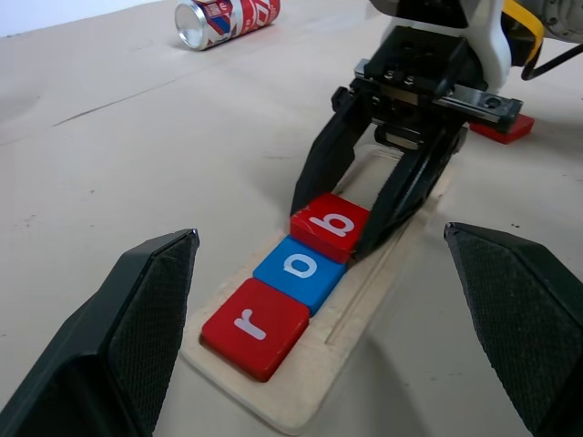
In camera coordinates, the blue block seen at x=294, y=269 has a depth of 15.3 cm.
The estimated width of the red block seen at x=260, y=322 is 3.1 cm.
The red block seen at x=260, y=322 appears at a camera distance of 13.4 cm.
